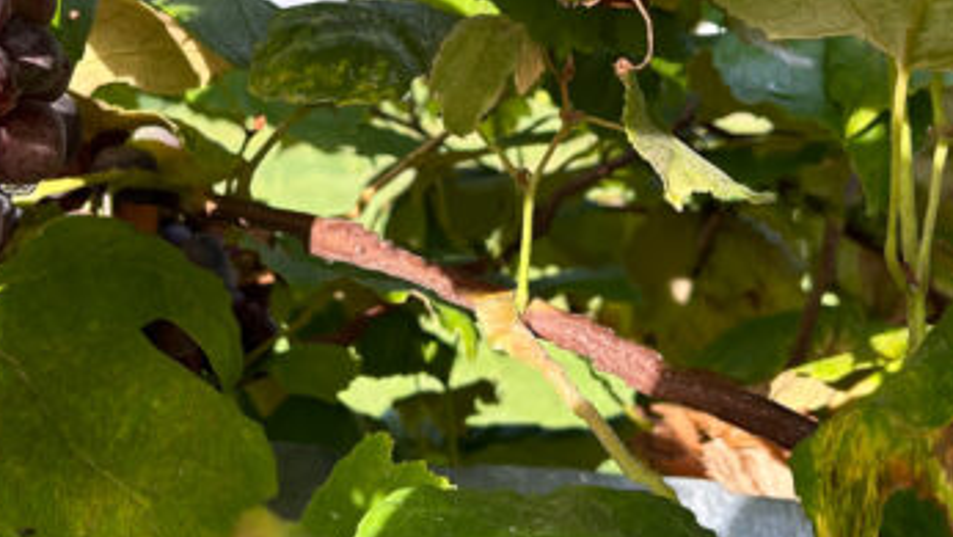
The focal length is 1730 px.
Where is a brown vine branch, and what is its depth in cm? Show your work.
Position in the image: (538, 320)
Edge pixels: (213, 199), (808, 430)
Size in the image = √((808 - 213)² + (430 - 199)²) = 638 px
Physical size ≈ 13.6 cm
Distance = focal length × physical size / size in the image = 1730 × 13.6 / 638 = 36.9 cm
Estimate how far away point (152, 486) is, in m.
0.373
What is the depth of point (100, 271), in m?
0.401
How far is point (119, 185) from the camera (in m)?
0.442
